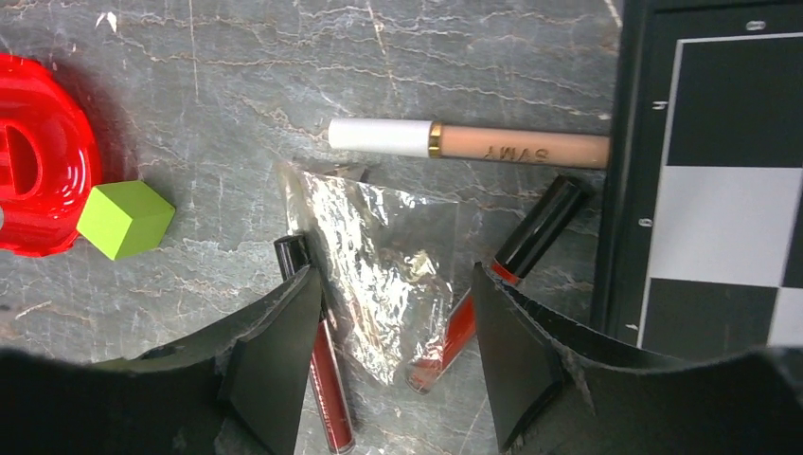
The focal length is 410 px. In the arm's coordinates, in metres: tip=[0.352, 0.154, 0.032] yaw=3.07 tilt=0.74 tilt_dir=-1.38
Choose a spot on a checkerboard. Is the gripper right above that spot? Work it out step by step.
Checkerboard: pixel (720, 190)
Going straight down, the gripper lands at: (407, 261)
Error right in the image ~ 0.101 m
Error up in the image ~ 0.032 m
Image right, in the arm's axes = (cos(yaw), sin(yaw)) = (cos(3.07), sin(3.07)) = (-0.997, 0.072)
Image up, in the arm's axes = (-sin(yaw), cos(yaw)) = (-0.072, -0.997)
Move = error right * image right + error up * image up = 0.101 * (-0.997, 0.072) + 0.032 * (-0.072, -0.997) = (-0.103, -0.025) m
New position = tip + move = (0.352, 0.154) + (-0.103, -0.025) = (0.249, 0.129) m
Distance to move = sqrt((-0.103)**2 + (-0.025)**2) = 0.106 m
Lined up (within 0.02 m)? 0.106 >= 0.02, so no
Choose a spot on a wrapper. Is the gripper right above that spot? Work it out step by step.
Wrapper: pixel (380, 237)
Going straight down, the gripper lands at: (407, 261)
Error right in the image ~ -0.011 m
Error up in the image ~ 0.009 m
Image right, in the arm's axes = (cos(yaw), sin(yaw)) = (cos(3.07), sin(3.07)) = (-0.997, 0.072)
Image up, in the arm's axes = (-sin(yaw), cos(yaw)) = (-0.072, -0.997)
Move = error right * image right + error up * image up = -0.011 * (-0.997, 0.072) + 0.009 * (-0.072, -0.997) = (0.010, -0.010) m
New position = tip + move = (0.352, 0.154) + (0.010, -0.010) = (0.362, 0.144) m
Distance to move = sqrt(0.010**2 + (-0.010)**2) = 0.014 m
Lined up (within 0.02 m)? 0.014 < 0.02, so yes
